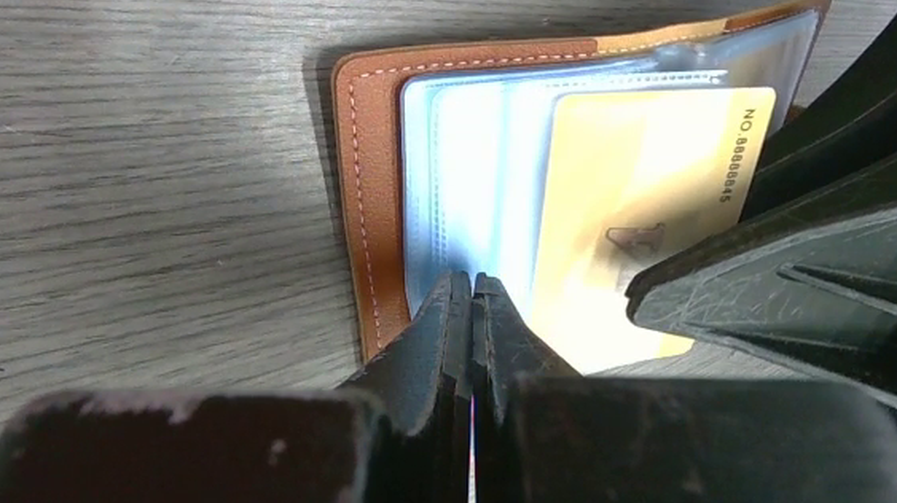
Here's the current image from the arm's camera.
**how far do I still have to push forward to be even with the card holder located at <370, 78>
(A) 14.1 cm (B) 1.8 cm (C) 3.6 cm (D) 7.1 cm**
(B)

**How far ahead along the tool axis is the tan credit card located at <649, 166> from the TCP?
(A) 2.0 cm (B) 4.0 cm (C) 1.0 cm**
(A)

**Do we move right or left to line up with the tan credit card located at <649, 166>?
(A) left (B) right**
(B)

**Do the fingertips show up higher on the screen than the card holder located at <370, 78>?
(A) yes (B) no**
(B)

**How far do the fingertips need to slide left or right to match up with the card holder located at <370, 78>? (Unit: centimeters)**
Left: 1.9 cm.

